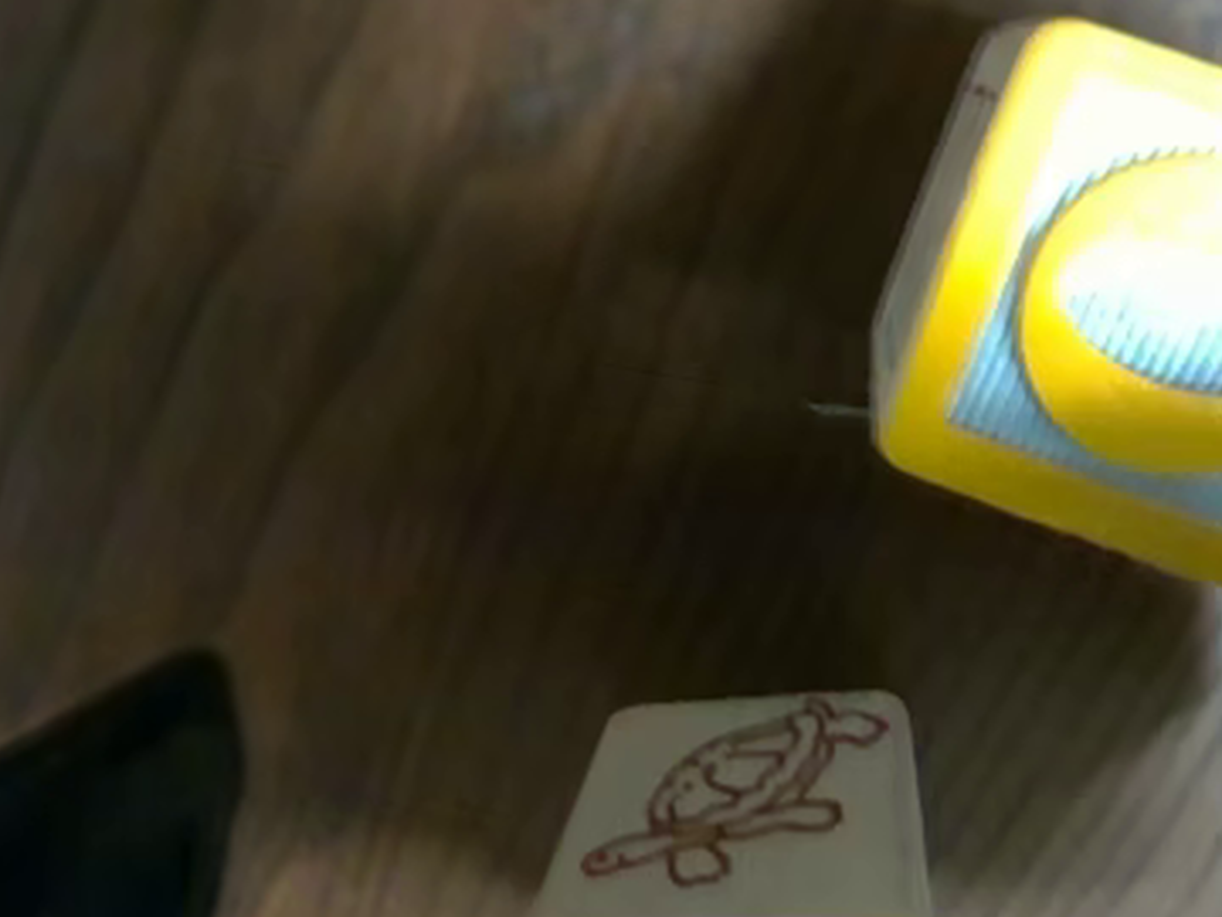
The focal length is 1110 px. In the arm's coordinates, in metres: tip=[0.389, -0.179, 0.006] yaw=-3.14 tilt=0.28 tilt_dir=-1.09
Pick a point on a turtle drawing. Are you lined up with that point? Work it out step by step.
Turtle drawing: pixel (731, 796)
Going straight down, the gripper lands at: (742, 642)
Offset right in the image ~ 0.001 m
Offset up in the image ~ -0.007 m
Image right, in the arm's axes = (cos(yaw), sin(yaw)) = (cos(-3.14), sin(-3.14)) = (-1.000, -0.002)
Image up, in the arm's axes = (-sin(yaw), cos(yaw)) = (0.002, -1.000)
Move = offset right * image right + offset up * image up = 0.001 * (-1.000, -0.002) + (-0.007) * (0.002, -1.000) = (-0.001, 0.007) m
New position = tip + move = (0.389, -0.179) + (-0.001, 0.007) = (0.388, -0.172) m
Distance to move = sqrt((-0.001)**2 + 0.007**2) = 0.007 m
Lined up (within 0.02 m)? 0.007 < 0.02, so yes
